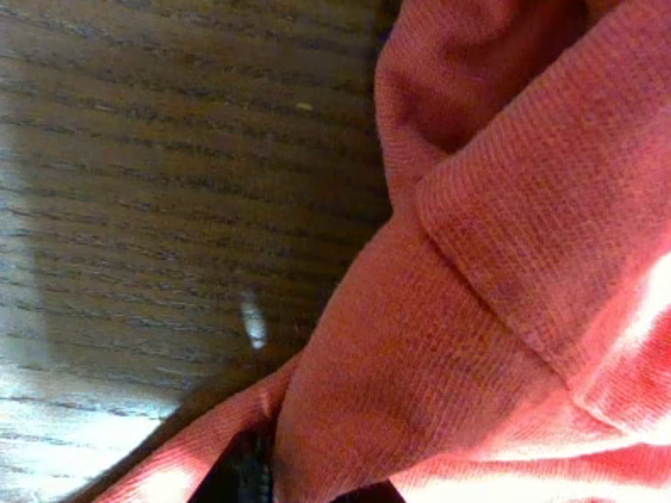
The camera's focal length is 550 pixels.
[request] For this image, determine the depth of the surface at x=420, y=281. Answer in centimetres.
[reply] Around 8.0 centimetres.
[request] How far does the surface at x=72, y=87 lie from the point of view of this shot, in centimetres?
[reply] 7.6 centimetres.
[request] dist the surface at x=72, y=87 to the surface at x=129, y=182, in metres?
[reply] I'd say 0.015 metres.
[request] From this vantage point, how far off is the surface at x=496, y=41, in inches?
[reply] Approximately 3.3 inches.
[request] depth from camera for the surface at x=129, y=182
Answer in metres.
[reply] The camera is 0.082 metres from the surface at x=129, y=182.
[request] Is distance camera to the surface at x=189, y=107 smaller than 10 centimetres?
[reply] yes
